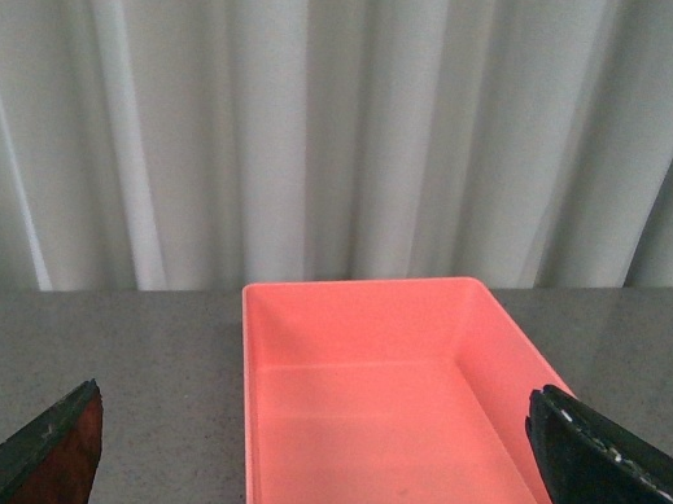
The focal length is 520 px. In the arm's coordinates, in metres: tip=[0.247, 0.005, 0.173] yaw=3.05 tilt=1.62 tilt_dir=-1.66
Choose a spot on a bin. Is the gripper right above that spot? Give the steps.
Bin: at (396, 419)
Spot straight below the gripper: below the image
Offset right in the image ≈ 0.108 m
Offset up in the image ≈ 0.304 m
Image right, in the arm's axes = (cos(yaw), sin(yaw)) = (cos(3.05), sin(3.05)) = (-0.996, 0.091)
Image up, in the arm's axes = (-sin(yaw), cos(yaw)) = (-0.091, -0.996)
Move = offset right × image right + offset up × image up = 0.108 × (-0.996, 0.091) + 0.304 × (-0.091, -0.996) = (-0.135, -0.293) m
Target = tip + move = (0.247, 0.005) + (-0.135, -0.293) = (0.112, -0.288) m
Length of the move = √((-0.135)² + (-0.293)²) = 0.323 m
Lined up (within 0.02 m)? 0.323 ≥ 0.02, so no
